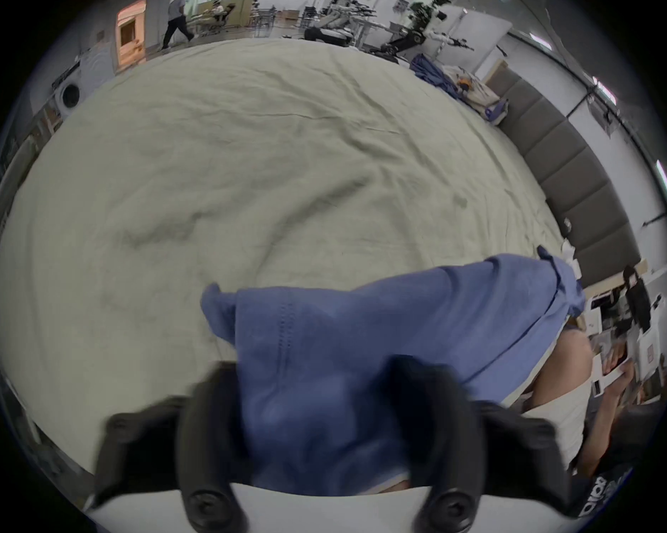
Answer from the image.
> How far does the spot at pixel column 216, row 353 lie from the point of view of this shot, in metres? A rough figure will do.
0.10 metres
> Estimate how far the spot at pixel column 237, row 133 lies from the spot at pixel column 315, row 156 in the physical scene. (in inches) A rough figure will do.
3 inches
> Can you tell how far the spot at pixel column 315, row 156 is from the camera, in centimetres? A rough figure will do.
17 centimetres
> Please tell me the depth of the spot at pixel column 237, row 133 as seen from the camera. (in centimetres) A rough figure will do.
16 centimetres
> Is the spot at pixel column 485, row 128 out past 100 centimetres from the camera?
no
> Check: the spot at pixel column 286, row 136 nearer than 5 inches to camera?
no
